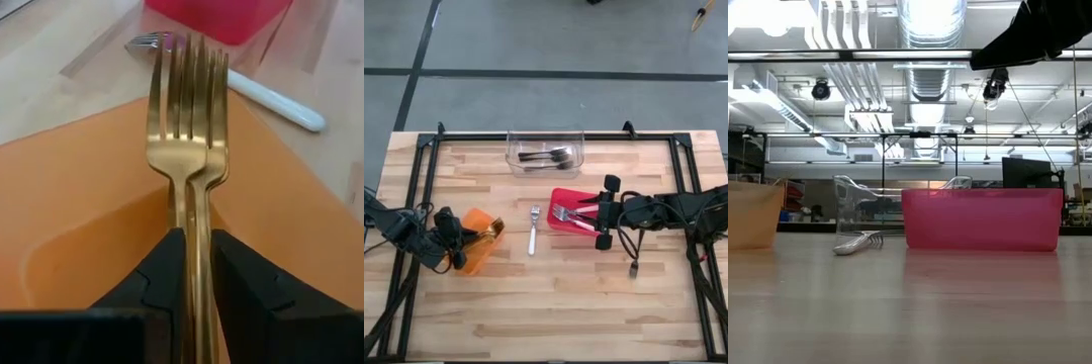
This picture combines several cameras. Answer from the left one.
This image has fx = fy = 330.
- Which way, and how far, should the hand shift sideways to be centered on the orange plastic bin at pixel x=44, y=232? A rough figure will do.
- 8 centimeters to the left
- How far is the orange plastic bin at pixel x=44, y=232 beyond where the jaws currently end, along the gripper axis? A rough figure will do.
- around 6 centimeters
